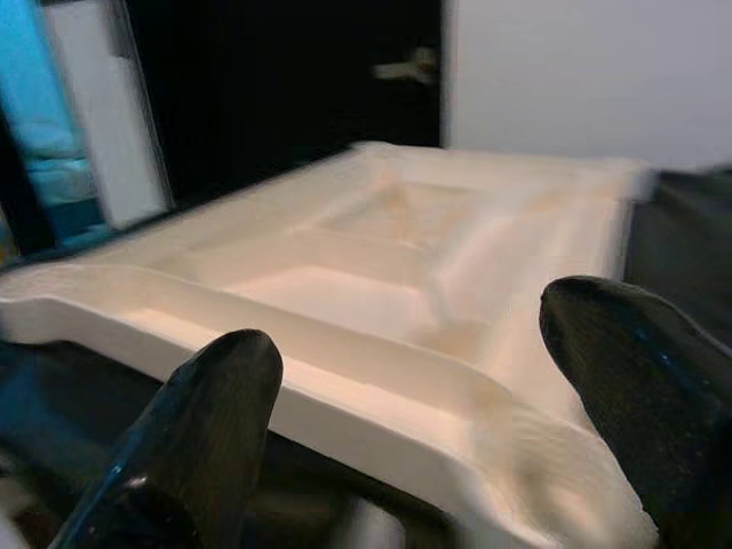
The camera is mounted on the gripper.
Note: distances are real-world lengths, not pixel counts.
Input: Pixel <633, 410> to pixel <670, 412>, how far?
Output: 0.9 centimeters
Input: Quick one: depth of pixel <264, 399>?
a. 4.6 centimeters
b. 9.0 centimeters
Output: b
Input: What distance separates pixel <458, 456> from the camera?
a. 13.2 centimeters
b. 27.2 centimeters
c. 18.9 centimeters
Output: a
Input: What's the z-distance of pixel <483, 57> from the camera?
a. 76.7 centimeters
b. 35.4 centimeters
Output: a
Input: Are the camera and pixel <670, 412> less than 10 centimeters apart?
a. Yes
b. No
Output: a
